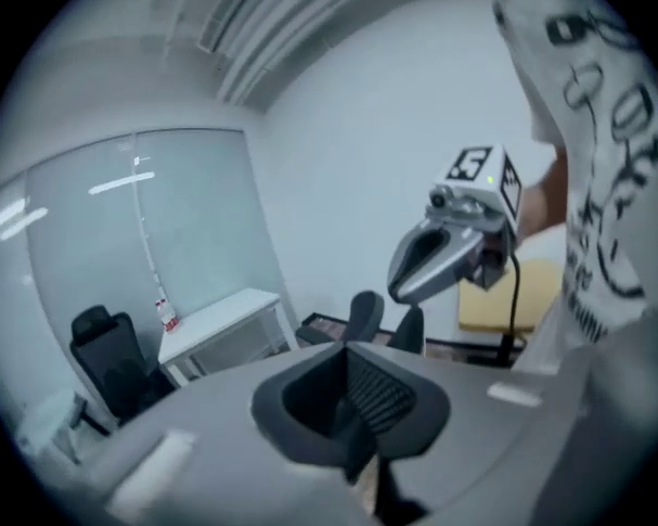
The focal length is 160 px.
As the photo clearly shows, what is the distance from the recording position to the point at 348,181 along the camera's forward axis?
3.744 feet

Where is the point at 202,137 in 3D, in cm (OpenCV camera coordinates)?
(-117.4, -115.7, 106.4)

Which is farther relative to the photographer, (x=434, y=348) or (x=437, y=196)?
(x=434, y=348)

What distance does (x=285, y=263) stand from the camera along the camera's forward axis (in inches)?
69.68

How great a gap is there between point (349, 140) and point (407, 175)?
489 millimetres

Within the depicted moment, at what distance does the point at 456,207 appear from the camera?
0.446 ft

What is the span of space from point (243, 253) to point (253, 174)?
0.852 metres

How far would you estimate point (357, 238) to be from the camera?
4.173ft

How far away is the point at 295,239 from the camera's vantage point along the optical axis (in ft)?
5.213

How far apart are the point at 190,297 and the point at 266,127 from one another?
178.3 cm

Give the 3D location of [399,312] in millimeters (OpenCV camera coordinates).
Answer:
(615, 438, 1328)

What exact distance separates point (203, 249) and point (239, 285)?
47.4cm

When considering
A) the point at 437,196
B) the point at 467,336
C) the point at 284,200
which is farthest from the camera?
the point at 284,200

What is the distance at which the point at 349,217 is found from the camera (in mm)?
1240

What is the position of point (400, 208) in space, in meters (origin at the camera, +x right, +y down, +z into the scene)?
(0.488, -0.373, 1.034)

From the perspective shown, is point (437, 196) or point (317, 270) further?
point (317, 270)

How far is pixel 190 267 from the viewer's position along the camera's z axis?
1147 mm

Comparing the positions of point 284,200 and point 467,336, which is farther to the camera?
point 284,200

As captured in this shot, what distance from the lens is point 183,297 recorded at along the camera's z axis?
43.21 inches

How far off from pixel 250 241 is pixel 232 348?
105.3 centimetres

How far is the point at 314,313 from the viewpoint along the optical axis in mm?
1821

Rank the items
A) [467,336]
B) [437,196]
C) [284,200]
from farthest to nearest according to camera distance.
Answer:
[284,200] > [467,336] > [437,196]

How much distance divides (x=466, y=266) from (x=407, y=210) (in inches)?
41.50
